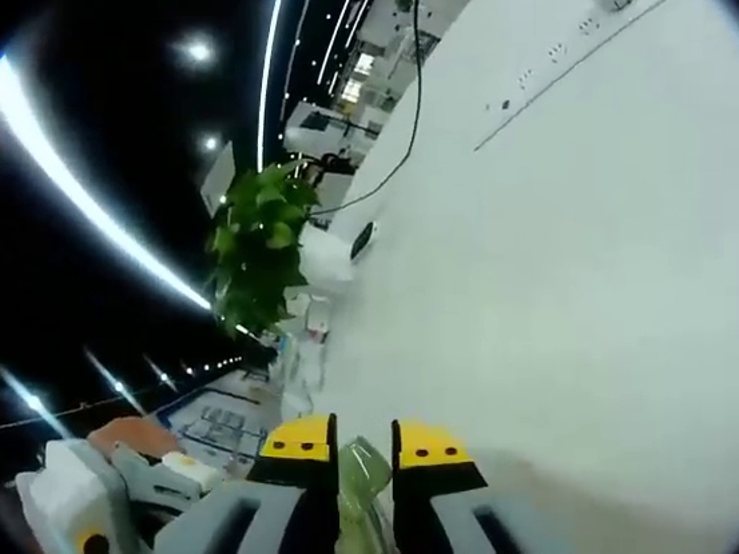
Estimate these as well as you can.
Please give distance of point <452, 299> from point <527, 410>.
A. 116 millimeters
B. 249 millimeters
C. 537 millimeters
A.
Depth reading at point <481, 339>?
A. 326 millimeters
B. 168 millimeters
B.
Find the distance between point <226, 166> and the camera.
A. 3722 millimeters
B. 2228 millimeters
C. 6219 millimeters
A.
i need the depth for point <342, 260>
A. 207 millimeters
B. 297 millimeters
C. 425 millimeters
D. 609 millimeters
D.
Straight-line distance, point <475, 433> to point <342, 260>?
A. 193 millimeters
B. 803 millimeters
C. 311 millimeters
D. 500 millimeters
D.
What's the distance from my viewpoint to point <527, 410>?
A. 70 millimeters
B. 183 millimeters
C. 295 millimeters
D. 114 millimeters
D.
